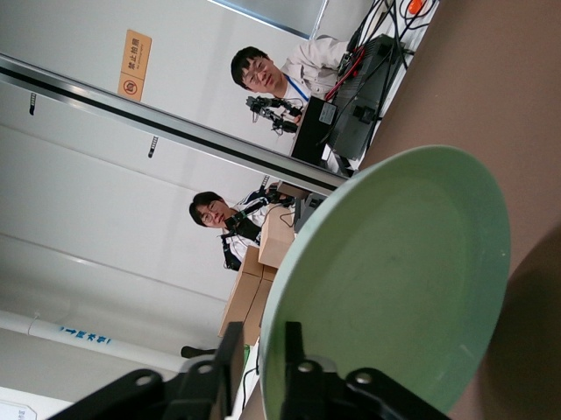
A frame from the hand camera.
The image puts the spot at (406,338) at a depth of 0.21m.
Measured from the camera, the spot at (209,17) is 2.08m away.
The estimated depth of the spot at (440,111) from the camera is 0.41m.
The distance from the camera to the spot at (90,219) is 2.55m.
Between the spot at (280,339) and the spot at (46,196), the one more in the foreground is the spot at (280,339).
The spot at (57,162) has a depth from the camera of 2.40m.
